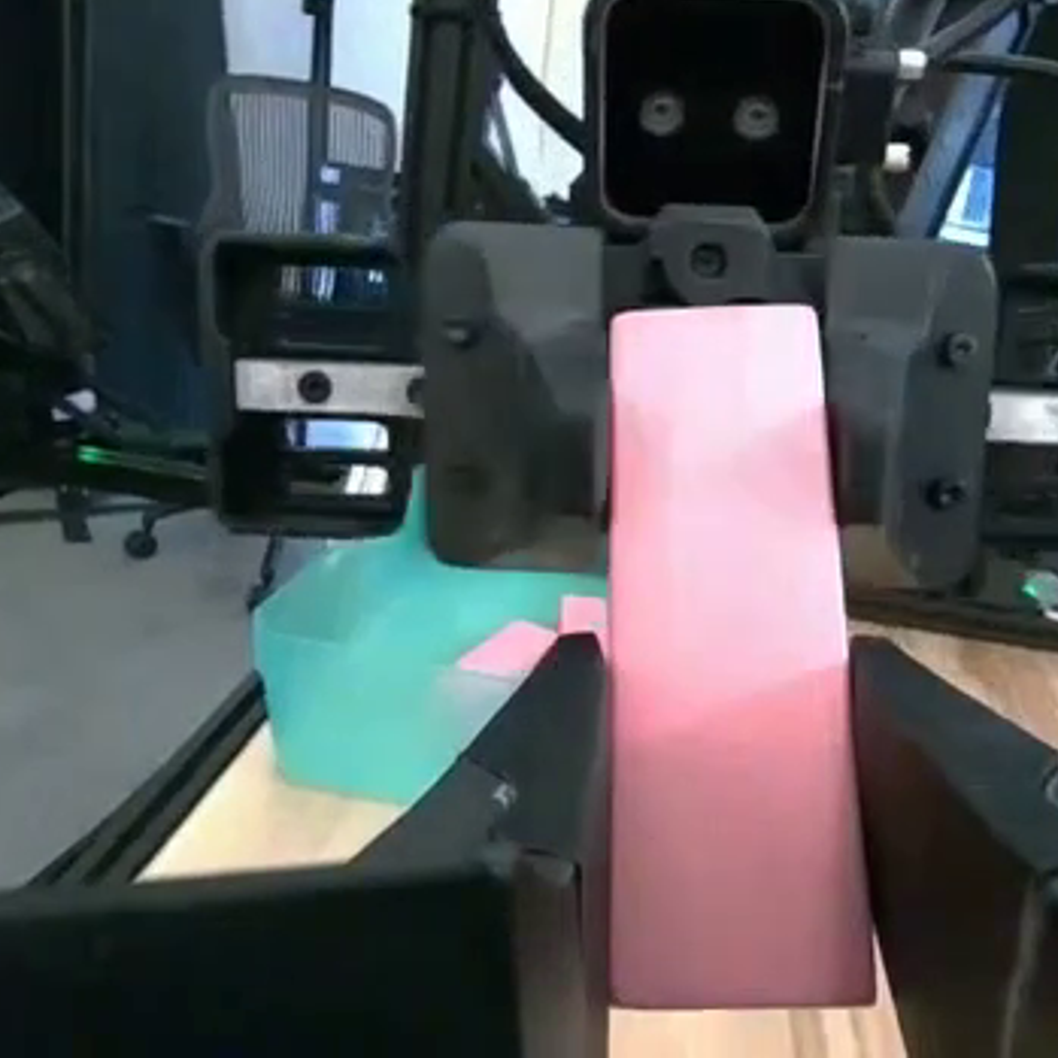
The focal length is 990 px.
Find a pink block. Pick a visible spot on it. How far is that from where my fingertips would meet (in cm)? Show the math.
Where the fingertips would meet: pixel (770, 680), depth ≈ 10.9 cm
Pink block: pixel (738, 850), depth ≈ 8.6 cm
Ahead = object depth - fingertip depth = 8.6 - 10.9 = -2.3 cm
Right of the fingertips ≈ -0.5 cm
Down from the fingertips ≈ 1.1 cm
Distance = √(ahead² + right² + down²) = √((-2.3)² + (-0.5)² + 1.1²) = 2.6 cm
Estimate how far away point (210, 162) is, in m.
2.322
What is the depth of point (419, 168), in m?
0.532
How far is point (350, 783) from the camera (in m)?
0.374
